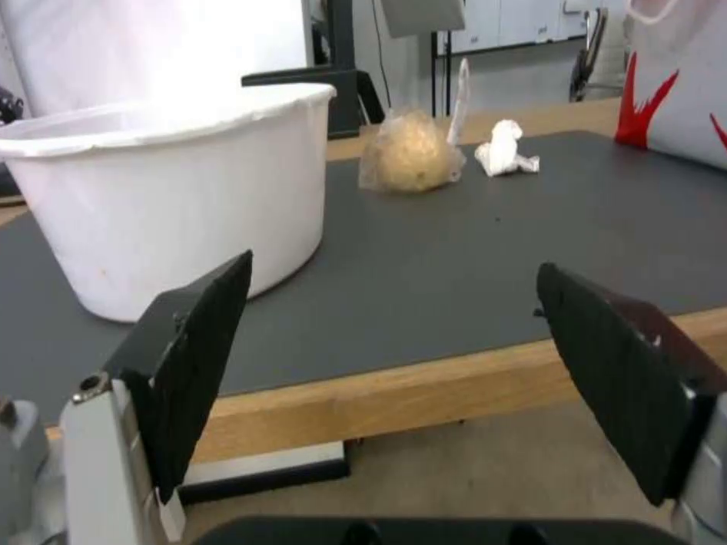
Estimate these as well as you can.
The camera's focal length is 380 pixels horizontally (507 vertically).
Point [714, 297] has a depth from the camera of 21.4 cm.
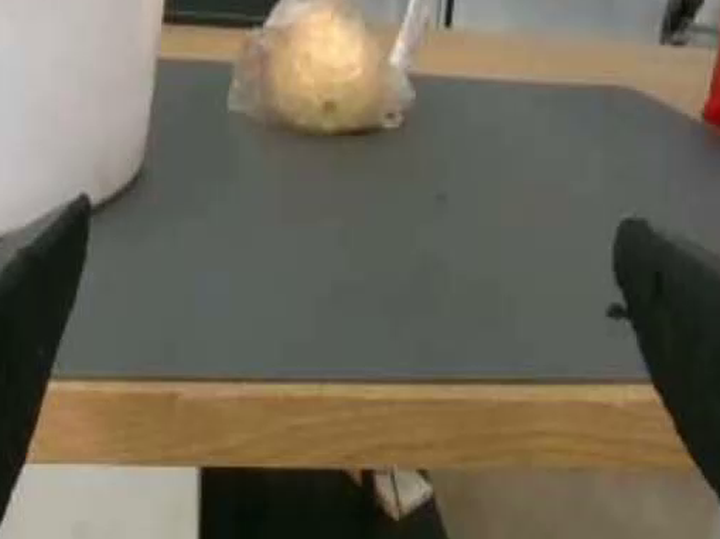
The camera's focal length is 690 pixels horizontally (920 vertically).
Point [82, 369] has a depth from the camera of 20.8 cm.
